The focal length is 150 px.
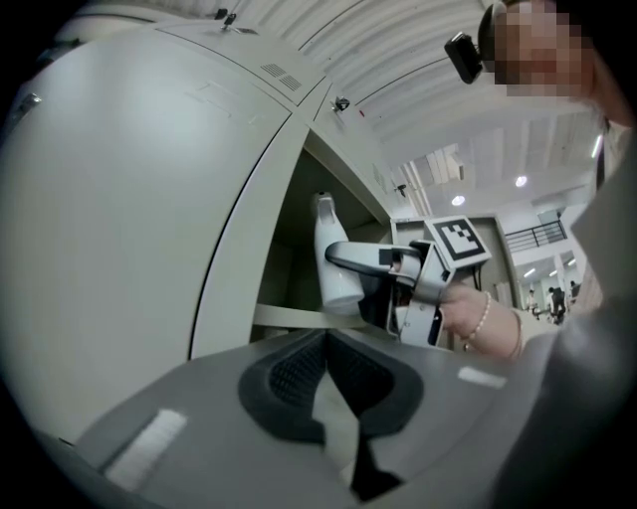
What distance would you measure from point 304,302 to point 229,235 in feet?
1.343

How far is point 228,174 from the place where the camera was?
8.2 centimetres

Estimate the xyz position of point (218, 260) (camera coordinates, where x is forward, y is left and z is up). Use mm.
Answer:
(72, 54, -3)

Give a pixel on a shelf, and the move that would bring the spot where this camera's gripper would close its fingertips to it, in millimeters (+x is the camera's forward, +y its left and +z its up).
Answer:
[289,318], offset (39, 40, -14)

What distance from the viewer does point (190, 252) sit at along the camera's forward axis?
62 mm

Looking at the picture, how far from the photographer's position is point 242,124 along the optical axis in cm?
9.2

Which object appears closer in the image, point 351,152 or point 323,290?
point 323,290

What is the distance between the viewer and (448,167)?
10.360ft

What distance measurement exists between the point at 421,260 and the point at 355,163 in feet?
0.642

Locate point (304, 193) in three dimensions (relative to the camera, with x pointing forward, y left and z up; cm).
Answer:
(29.6, 3.3, 12.7)

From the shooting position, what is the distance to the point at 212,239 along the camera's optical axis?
2.80 inches

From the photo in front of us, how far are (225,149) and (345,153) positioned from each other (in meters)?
0.195

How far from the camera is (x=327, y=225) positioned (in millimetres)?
225

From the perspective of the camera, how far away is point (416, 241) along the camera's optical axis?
14.3cm

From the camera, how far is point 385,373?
54 millimetres

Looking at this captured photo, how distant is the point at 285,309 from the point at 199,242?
0.351 feet

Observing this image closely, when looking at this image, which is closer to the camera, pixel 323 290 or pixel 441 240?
pixel 441 240

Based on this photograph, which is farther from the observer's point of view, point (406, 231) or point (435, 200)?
point (435, 200)
